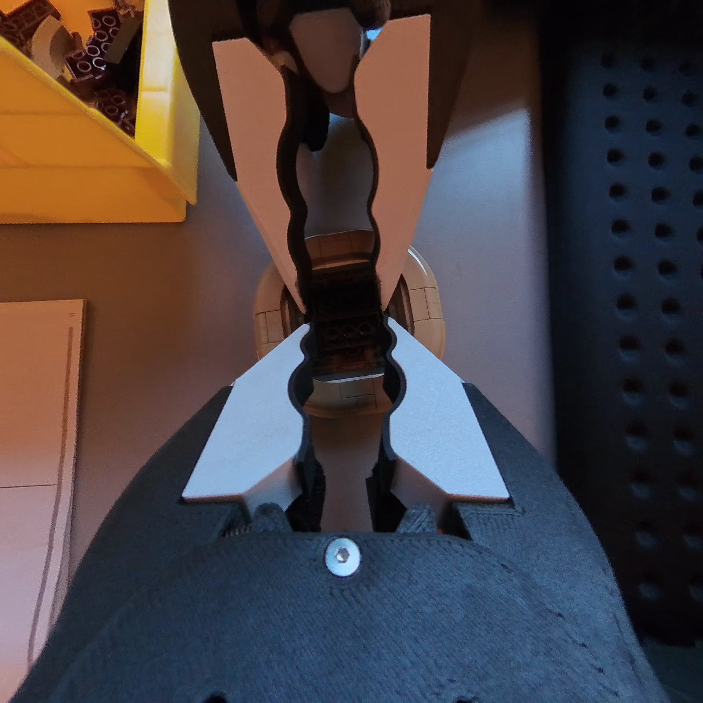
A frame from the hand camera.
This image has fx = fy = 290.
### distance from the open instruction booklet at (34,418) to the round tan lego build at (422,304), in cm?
~21.0 cm

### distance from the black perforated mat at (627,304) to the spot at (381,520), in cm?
~17.1 cm

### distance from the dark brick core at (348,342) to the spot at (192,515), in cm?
~10.1 cm

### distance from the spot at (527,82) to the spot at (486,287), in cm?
~14.7 cm

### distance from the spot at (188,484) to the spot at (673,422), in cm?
~21.1 cm

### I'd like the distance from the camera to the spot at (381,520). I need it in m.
~0.152 m

